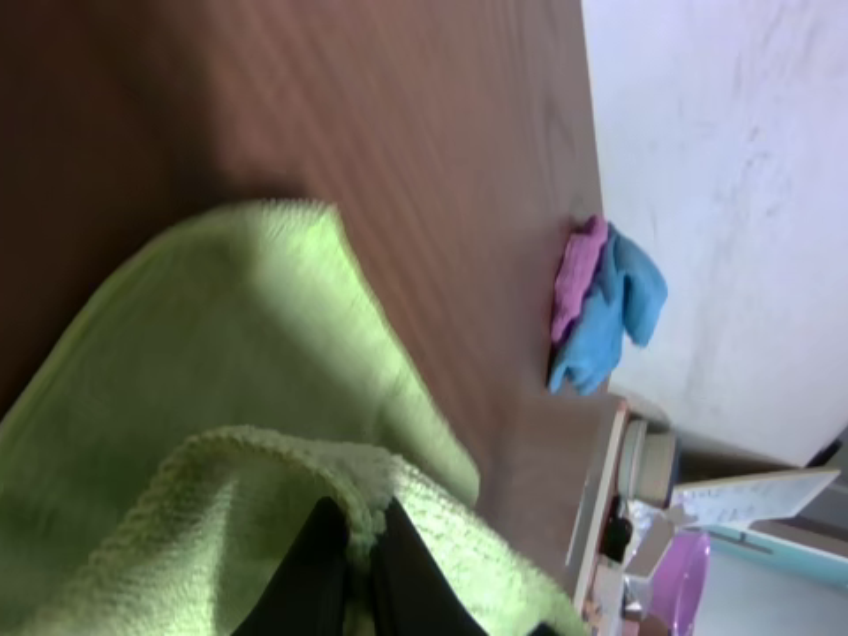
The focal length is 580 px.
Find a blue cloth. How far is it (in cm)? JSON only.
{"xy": [628, 294], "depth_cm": 53.2}
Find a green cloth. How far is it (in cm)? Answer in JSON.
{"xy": [262, 336], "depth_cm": 18.0}
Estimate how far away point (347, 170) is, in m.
0.208
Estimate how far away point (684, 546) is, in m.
1.555
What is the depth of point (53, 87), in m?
0.114
